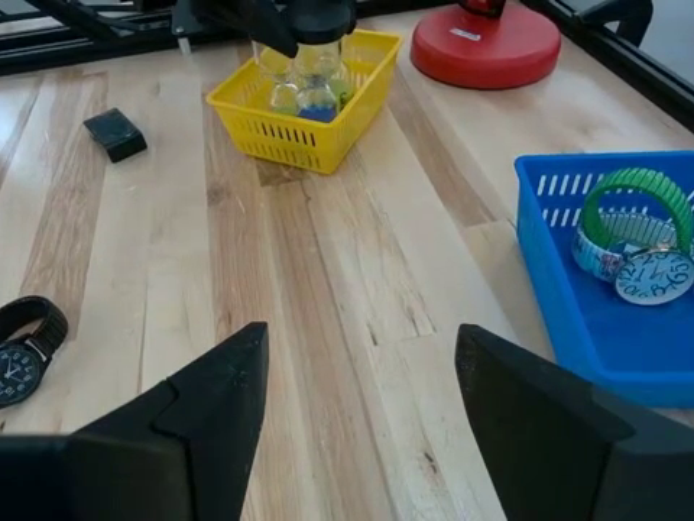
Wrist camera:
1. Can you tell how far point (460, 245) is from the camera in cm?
roughly 32.7 cm
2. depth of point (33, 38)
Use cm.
roughly 54.4 cm
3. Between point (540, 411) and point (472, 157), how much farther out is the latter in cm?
roughly 31.7 cm
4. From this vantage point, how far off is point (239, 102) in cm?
roughly 38.1 cm
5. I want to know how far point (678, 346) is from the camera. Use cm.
roughly 26.8 cm
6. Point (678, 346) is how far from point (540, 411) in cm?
roughly 24.8 cm
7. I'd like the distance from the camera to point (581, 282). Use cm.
roughly 30.1 cm
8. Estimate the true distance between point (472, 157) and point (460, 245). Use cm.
roughly 10.1 cm
